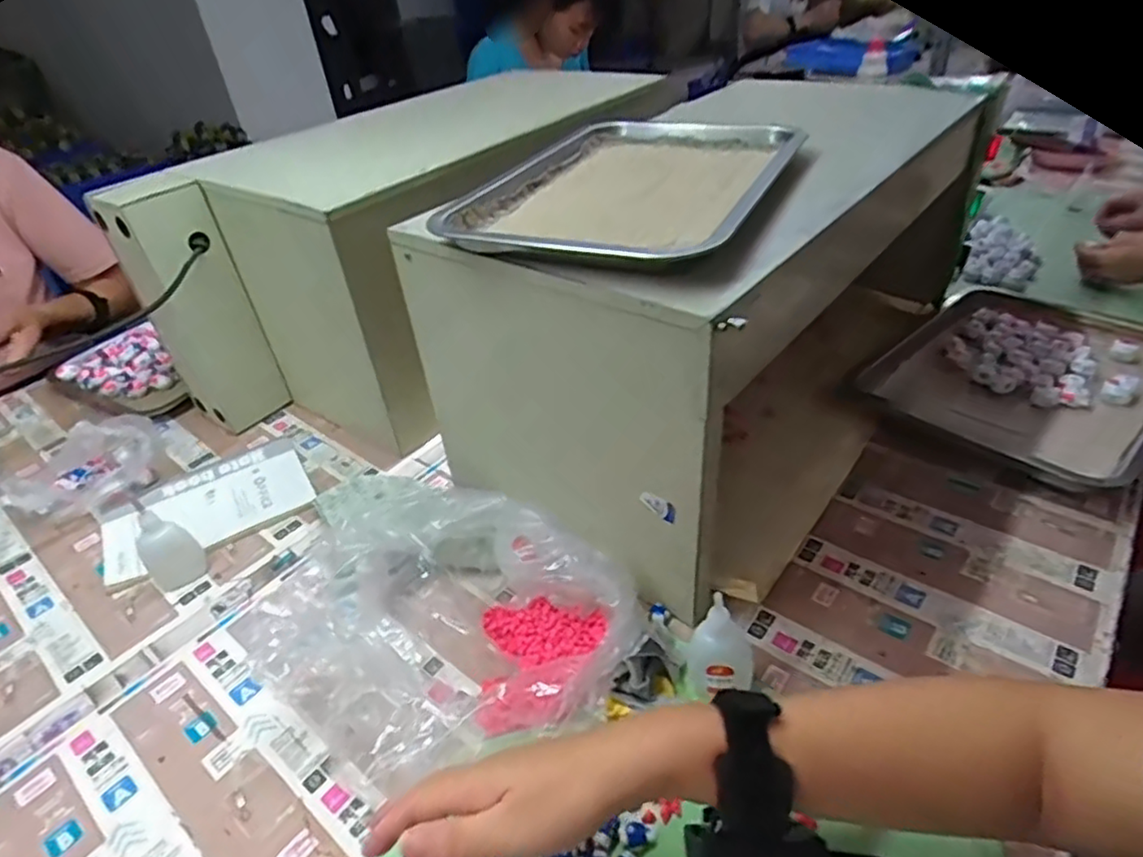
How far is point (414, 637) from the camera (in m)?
0.430
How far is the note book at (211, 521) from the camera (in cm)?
66.8
